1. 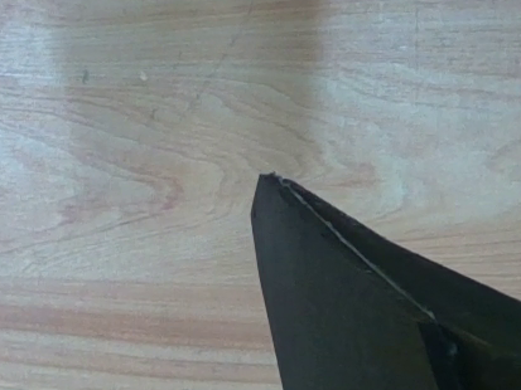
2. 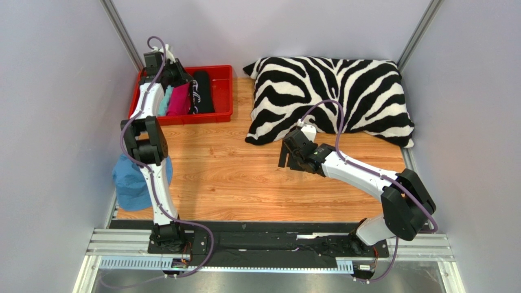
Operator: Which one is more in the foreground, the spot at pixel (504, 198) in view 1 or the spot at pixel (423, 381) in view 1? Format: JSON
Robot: {"estimate": "spot at pixel (423, 381) in view 1"}
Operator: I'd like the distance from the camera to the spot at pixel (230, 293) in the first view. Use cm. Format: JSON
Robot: {"estimate_cm": 23.2}
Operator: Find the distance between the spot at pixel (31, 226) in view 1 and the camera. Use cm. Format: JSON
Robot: {"estimate_cm": 22.3}
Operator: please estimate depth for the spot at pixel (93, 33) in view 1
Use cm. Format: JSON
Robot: {"estimate_cm": 20.4}
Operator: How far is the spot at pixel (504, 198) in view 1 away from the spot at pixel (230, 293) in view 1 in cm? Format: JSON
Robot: {"estimate_cm": 7.3}
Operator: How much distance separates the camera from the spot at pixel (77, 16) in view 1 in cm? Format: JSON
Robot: {"estimate_cm": 20.2}
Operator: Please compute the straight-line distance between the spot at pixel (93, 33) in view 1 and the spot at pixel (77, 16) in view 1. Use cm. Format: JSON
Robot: {"estimate_cm": 0.6}
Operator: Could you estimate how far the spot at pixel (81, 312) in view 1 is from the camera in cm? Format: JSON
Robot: {"estimate_cm": 23.3}
